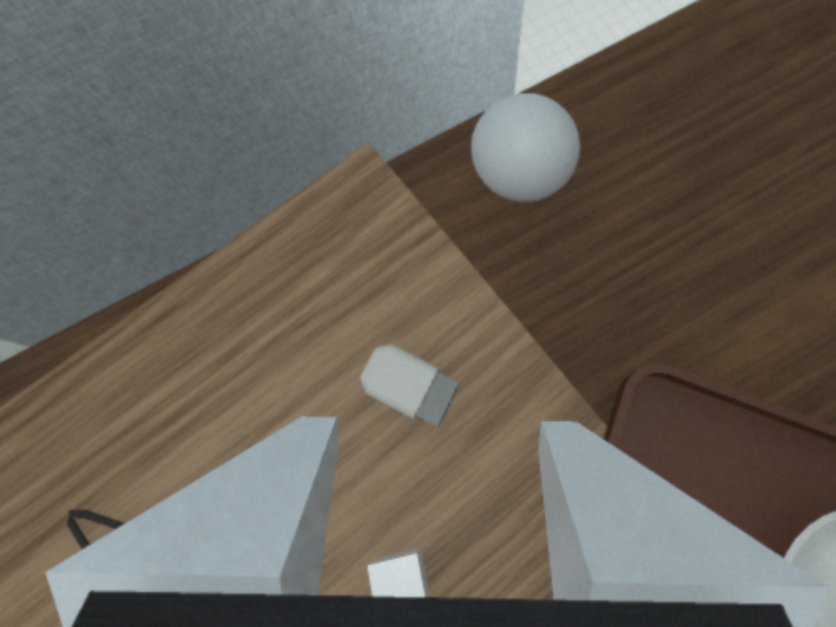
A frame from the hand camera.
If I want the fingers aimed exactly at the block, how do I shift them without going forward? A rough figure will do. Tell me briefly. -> 1 inch to the left and 7 inches down.
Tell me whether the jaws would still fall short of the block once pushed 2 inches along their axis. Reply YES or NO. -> YES
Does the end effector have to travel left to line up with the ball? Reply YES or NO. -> NO
